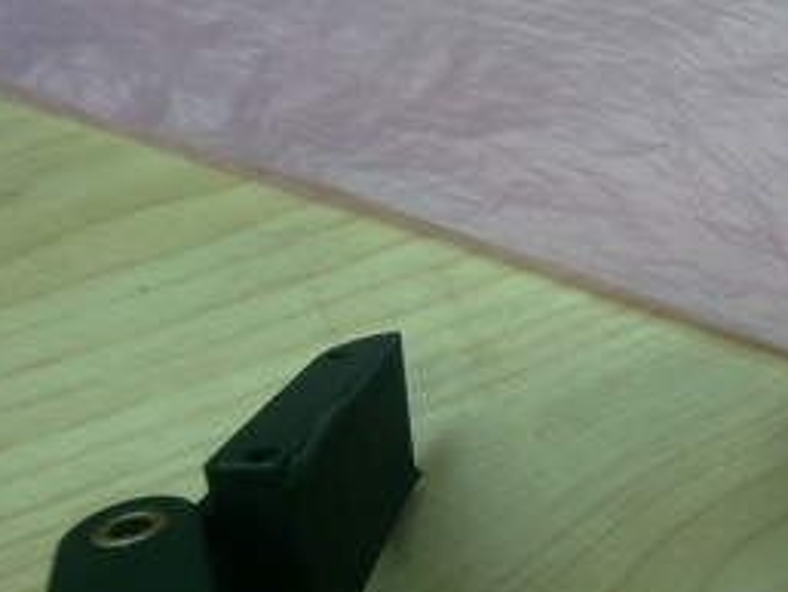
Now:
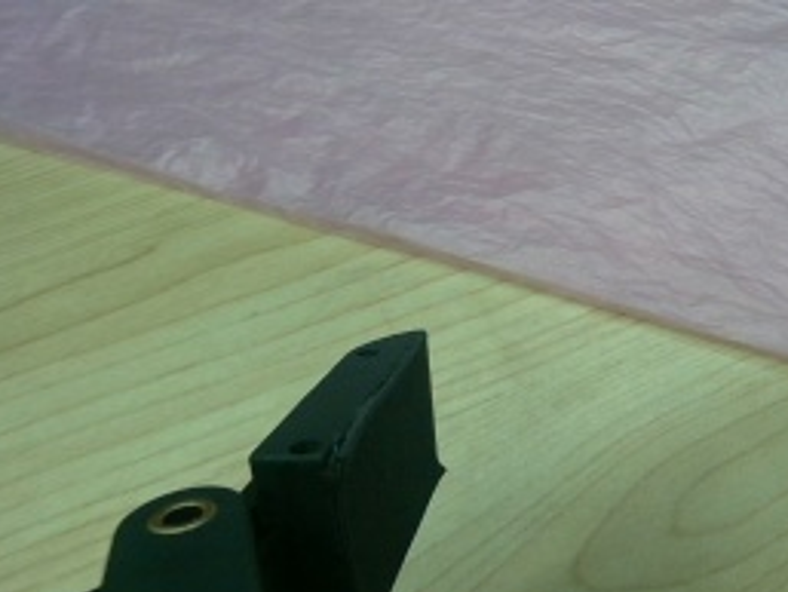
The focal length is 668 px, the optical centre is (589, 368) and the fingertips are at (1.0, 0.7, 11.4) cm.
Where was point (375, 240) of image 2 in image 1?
[309, 192]
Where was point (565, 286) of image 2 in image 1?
[559, 264]
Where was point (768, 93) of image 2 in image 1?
out of view
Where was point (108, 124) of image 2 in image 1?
out of view
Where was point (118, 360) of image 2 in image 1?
out of view
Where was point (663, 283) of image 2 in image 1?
[692, 264]
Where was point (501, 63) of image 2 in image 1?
out of view
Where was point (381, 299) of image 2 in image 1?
[313, 273]
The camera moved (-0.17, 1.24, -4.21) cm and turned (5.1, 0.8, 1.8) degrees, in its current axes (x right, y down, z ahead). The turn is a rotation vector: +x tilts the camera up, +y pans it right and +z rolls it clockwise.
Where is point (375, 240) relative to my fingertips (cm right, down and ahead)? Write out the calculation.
In image 1: (309, 192)
Lens distortion: small
Corrected for the turn = (309, 192) rotated by (-5.1, -0.8, -1.8) degrees = (299, 262)
Disparity in x = 299 - 375 = -76 px
Pixels from centre = 299 - 589 = -290 px
Depth = (focal length * move right - pixels from centre * move ahead) / disparity = (668 * (-0.17) - (-290) * (-4.21)) / (-76) = (-113.56 - 1220.9) / (-76) = -1334.46 / (-76) = 17.6 cm
Right of the camera = (x - centre x) * depth / focal length = (375 - 589) * 17.6 / 668 = -5.6 cm
Down from the camera = (y - centre y) * depth / focal length = (240 - 368) * 17.6 / 668 = -3.4 cm
From the fingertips = (right, down, depth) - fingertips = (-5.6, -3.4, 17.6) - (1.0, 0.7, 11.4) = (-6.6, -4.1, 6.2) cm
Would closing now pinch that exact spot? no
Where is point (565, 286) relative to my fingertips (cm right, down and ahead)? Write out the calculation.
In image 1: (559, 264)
Lens distortion: small
Corrected for the turn = (559, 264) rotated by (-5.1, -0.8, -1.8) degrees = (548, 325)
Disparity in y = 325 - 286 = 39 px
Pixels from centre = 325 - 368 = -43 px
Depth = (focal length * move down - pixels from centre * move ahead) / disparity = (668 * 1.24 - (-43) * (-4.21)) / 39 = (828.32 - 181.03) / 39 = 647.29 / 39 = 16.6 cm
Right of the camera = (x - centre x) * depth / focal length = (565 - 589) * 16.6 / 668 = -0.6 cm
Down from the camera = (y - centre y) * depth / focal length = (286 - 368) * 16.6 / 668 = -2.0 cm
From the fingertips = (right, down, depth) - fingertips = (-0.6, -2.0, 16.6) - (1.0, 0.7, 11.4) = (-1.6, -2.7, 5.2) cm
Would closing now pinch that exact spot? no
